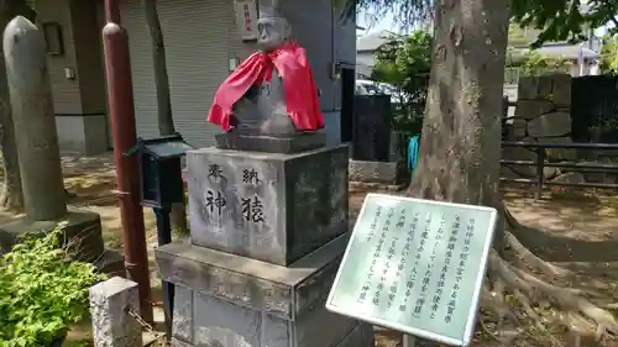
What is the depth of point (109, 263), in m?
4.172
